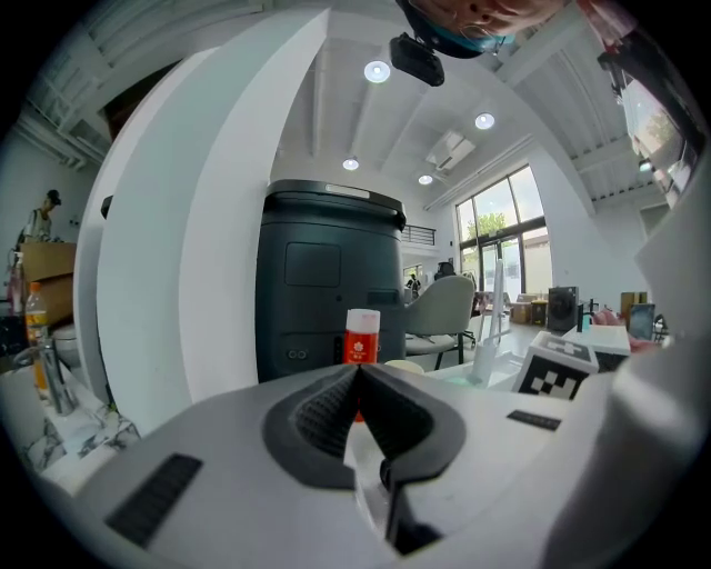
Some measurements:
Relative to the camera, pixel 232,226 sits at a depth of 23.7 cm.
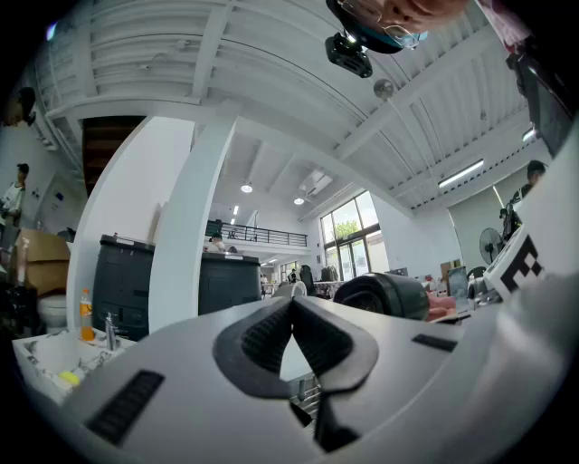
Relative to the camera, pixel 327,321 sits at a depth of 6.9 cm.
